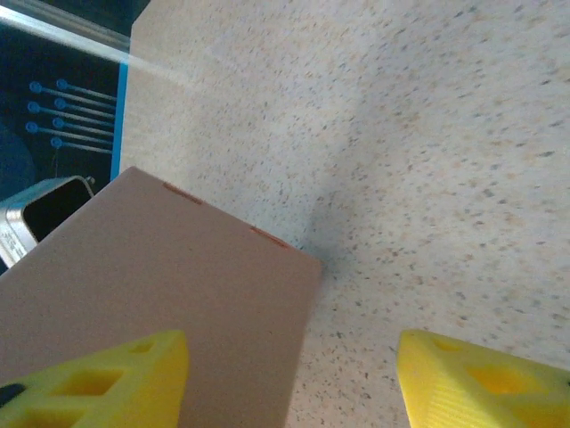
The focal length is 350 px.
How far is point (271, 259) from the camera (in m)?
0.165
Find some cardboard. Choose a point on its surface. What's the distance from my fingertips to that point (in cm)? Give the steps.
Where the fingertips would meet: pixel (291, 347), depth ~ 9.3 cm
Cardboard: pixel (147, 260), depth ~ 13.6 cm
Ahead = object depth - fingertip depth = 13.6 - 9.3 = 4.3 cm
Right of the fingertips ~ -5.6 cm
Down from the fingertips ~ -1.8 cm
Distance = sqrt(ahead**2 + right**2 + down**2) = sqrt(4.3**2 + (-5.6)**2 + (-1.8)**2) = 7.3 cm
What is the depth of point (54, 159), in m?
0.645
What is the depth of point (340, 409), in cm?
22.1
